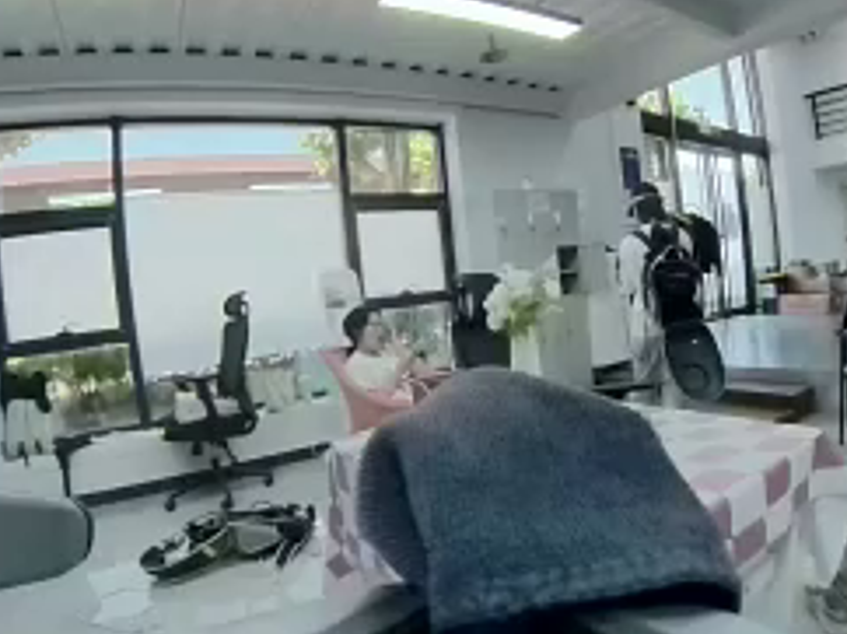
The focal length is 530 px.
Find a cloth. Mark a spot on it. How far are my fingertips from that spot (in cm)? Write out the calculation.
Where the fingertips would meet: at (465, 579), depth ≈ 10.7 cm
Cloth: at (488, 604), depth ≈ 7.9 cm
Ahead = object depth − fingertip depth = 7.9 − 10.7 = -2.8 cm
Right of the fingertips ≈ 0.5 cm
Down from the fingertips ≈ -0.9 cm
Distance = √(ahead² + right² + down²) = √((-2.8)² + 0.5² + (-0.9)²) = 3.0 cm
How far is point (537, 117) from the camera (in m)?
4.784
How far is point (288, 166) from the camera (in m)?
3.823
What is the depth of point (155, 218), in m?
3.308
